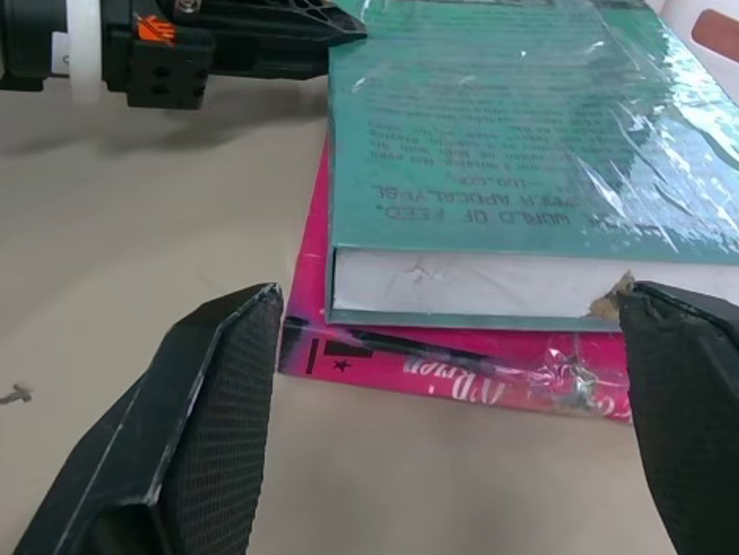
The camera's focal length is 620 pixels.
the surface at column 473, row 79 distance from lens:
0.229 metres
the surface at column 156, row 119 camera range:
0.271 metres
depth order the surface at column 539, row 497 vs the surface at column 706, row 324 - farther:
the surface at column 539, row 497
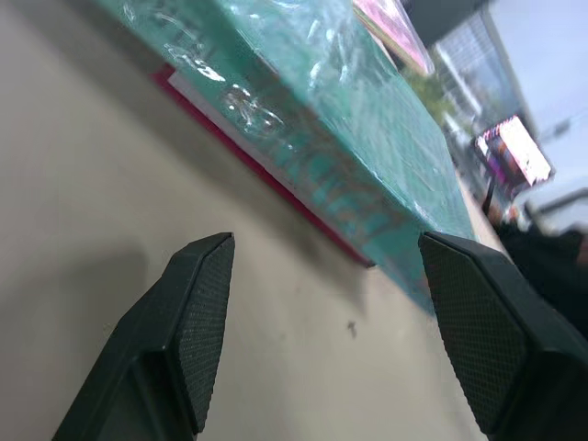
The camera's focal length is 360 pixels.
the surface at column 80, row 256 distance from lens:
0.093 metres
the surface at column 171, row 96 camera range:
0.153 metres
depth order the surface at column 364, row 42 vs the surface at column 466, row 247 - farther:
the surface at column 364, row 42
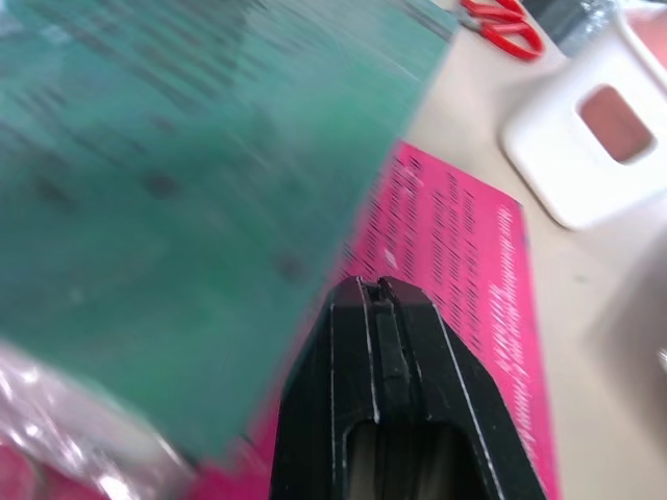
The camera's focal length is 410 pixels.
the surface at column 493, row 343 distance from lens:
0.132 metres
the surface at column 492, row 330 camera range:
0.134 metres
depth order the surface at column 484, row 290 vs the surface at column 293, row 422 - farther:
the surface at column 484, row 290
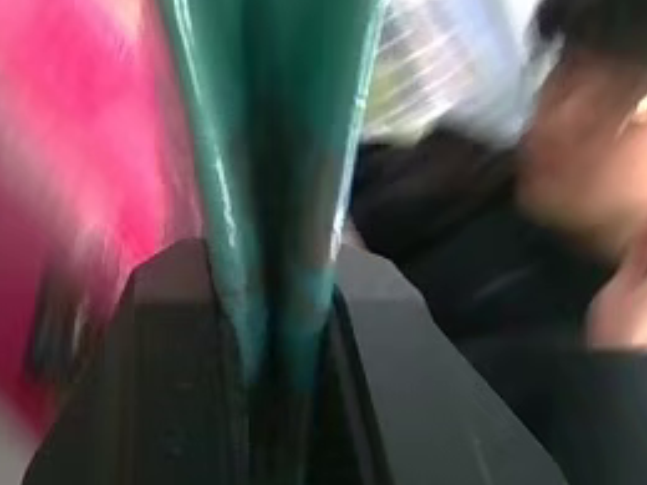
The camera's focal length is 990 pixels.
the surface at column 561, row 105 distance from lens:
0.904 metres
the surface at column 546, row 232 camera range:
0.929 metres
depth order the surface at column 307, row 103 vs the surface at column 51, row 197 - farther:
the surface at column 51, row 197
